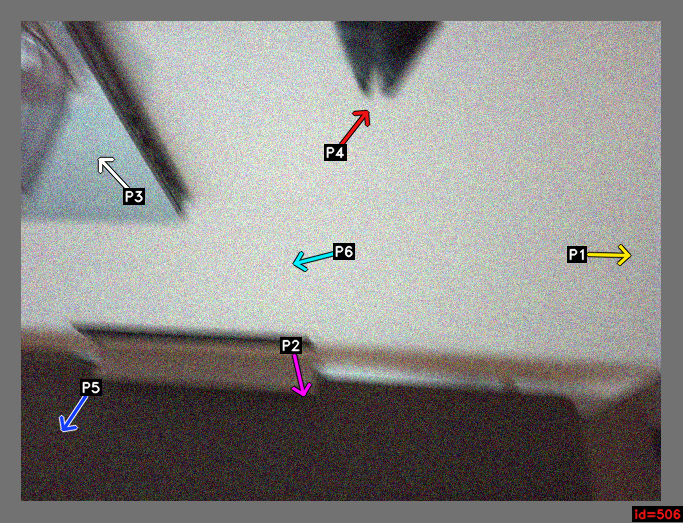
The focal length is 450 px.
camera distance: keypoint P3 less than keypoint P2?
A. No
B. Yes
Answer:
B
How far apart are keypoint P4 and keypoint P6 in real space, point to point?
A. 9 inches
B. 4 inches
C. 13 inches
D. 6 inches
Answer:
A
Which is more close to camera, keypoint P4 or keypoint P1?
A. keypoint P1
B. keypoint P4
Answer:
B
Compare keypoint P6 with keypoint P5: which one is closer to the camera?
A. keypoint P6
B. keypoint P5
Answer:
A
